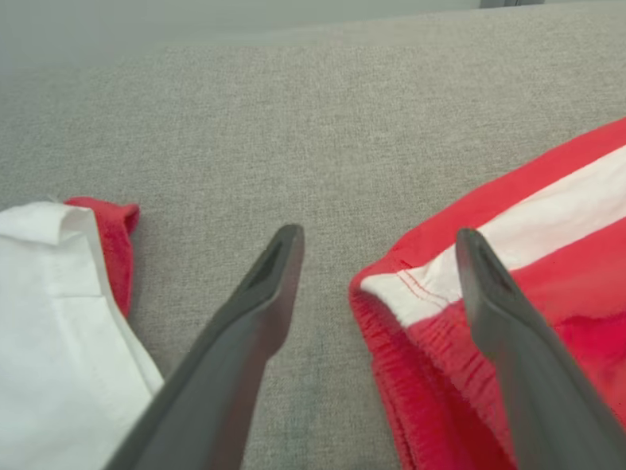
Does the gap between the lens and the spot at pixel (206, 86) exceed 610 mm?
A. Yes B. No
B
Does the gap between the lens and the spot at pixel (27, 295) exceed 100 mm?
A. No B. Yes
B
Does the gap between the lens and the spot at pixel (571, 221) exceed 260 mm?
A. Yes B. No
B
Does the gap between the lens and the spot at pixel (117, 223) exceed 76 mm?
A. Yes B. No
A
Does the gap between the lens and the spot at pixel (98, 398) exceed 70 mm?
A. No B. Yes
B
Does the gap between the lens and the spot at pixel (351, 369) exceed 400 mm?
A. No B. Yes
A
